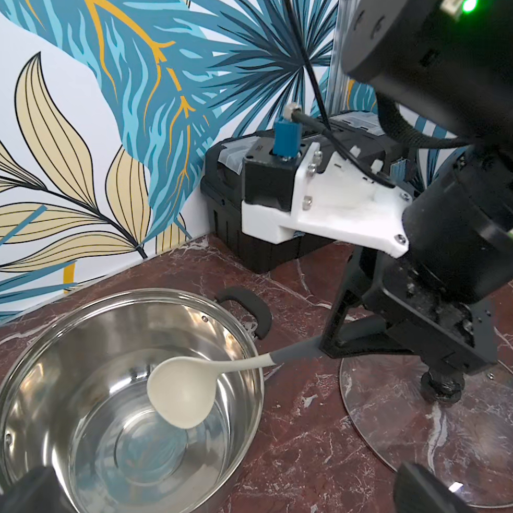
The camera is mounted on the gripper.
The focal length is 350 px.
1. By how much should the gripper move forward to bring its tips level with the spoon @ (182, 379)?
~0.232 metres
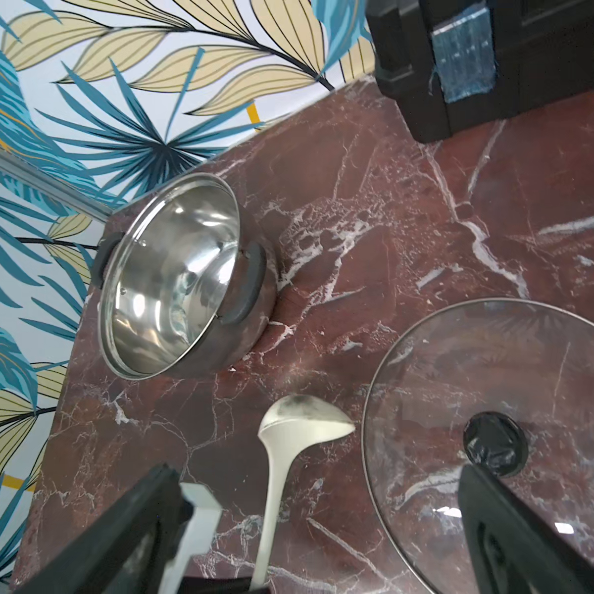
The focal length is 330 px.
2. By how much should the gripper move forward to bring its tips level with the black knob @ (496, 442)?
~0.113 metres
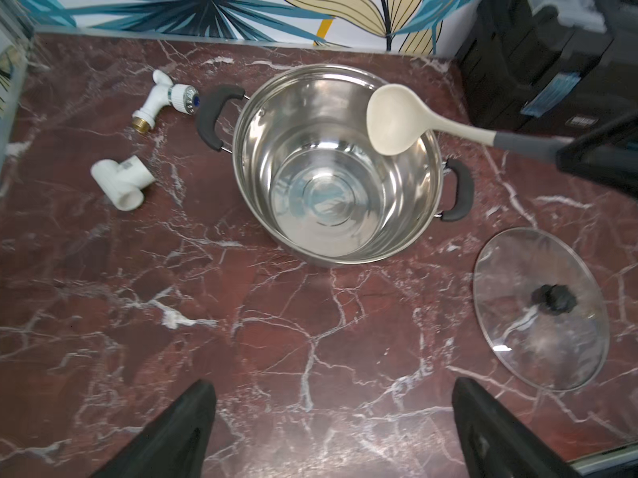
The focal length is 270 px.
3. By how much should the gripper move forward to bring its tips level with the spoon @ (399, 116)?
~0.293 metres
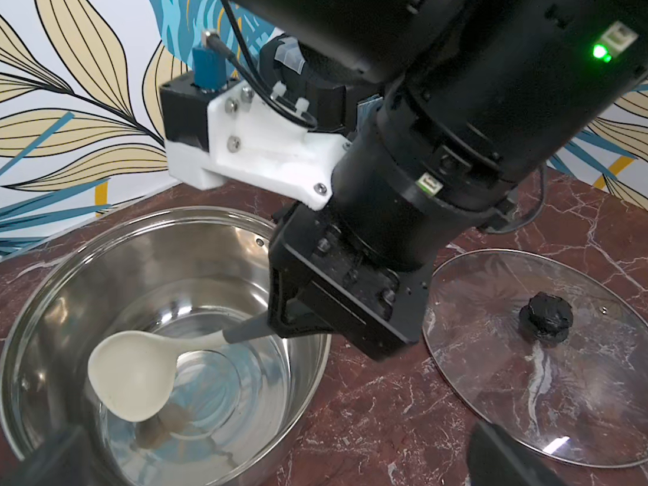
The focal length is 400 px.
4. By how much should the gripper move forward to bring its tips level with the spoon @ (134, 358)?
~0.204 metres
